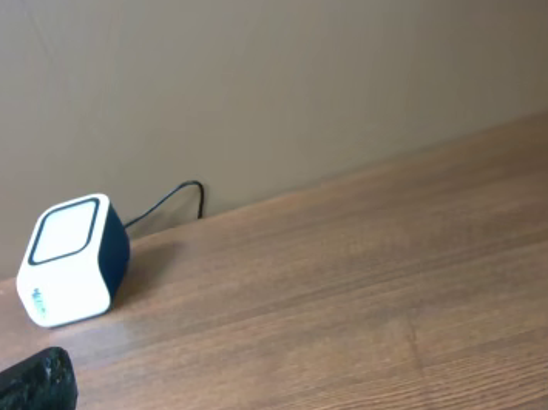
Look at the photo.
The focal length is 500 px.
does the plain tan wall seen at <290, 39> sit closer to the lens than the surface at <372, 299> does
No
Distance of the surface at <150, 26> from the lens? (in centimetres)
Approx. 55.9 centimetres
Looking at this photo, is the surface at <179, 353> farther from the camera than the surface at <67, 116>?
No
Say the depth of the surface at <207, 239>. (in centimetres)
Approx. 59.8 centimetres
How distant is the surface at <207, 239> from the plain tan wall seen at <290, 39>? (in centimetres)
Approx. 25.1 centimetres
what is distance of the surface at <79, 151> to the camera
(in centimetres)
Approx. 62.7 centimetres
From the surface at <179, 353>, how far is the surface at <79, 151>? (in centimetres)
Approx. 31.7 centimetres
